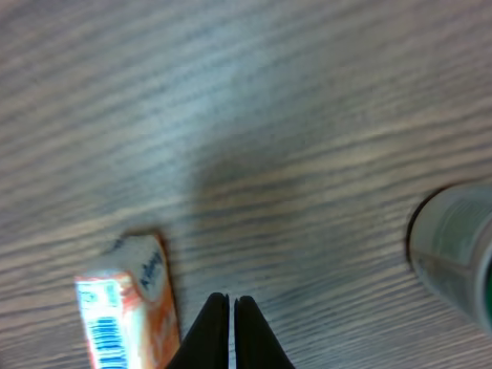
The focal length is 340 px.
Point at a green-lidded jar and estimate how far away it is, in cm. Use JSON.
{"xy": [491, 235], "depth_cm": 13.2}
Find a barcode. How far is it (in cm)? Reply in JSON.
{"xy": [106, 334], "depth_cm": 13.7}
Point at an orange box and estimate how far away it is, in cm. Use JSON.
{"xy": [123, 286], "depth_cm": 13.6}
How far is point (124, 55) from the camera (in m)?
0.173
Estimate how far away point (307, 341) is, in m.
0.197
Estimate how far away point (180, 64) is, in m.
0.174
